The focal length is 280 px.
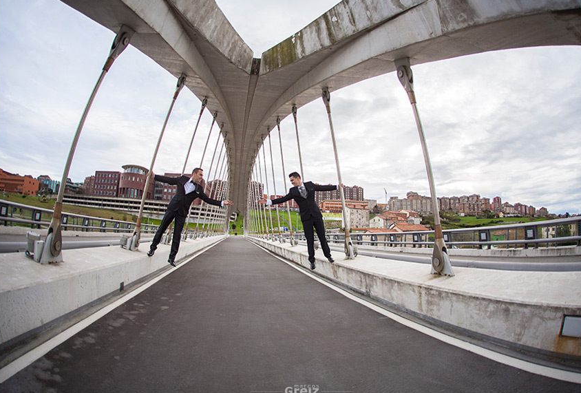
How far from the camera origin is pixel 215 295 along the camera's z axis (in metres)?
5.03

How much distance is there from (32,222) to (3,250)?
757cm

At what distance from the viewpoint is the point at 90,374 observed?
2.13 m

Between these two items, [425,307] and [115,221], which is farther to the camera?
[115,221]

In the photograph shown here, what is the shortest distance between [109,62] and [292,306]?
5.54 m

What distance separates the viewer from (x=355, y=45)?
7.61 metres

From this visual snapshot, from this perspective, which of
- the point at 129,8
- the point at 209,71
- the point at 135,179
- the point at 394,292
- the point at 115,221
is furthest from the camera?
the point at 135,179

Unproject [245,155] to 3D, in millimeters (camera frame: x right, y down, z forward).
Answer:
(-5371, -4905, 33497)

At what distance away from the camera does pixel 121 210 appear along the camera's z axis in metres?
55.0

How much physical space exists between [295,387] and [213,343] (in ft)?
3.74

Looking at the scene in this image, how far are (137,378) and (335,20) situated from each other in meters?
9.02

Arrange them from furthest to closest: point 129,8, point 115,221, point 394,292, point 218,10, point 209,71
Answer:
point 115,221 → point 209,71 → point 218,10 → point 129,8 → point 394,292

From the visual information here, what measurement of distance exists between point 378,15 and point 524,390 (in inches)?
289

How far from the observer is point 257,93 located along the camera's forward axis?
14380 millimetres

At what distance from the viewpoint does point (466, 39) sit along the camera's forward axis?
205 inches

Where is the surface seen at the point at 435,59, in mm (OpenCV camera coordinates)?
(3240, -3057, 6019)

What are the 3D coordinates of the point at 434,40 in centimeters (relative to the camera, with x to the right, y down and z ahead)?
(292, -314, 545)

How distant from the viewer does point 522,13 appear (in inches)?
165

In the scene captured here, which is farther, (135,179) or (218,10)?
(135,179)

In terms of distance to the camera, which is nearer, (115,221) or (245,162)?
(115,221)

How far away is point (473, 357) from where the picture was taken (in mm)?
2431

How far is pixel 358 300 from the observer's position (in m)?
4.74

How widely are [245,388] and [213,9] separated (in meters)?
9.79
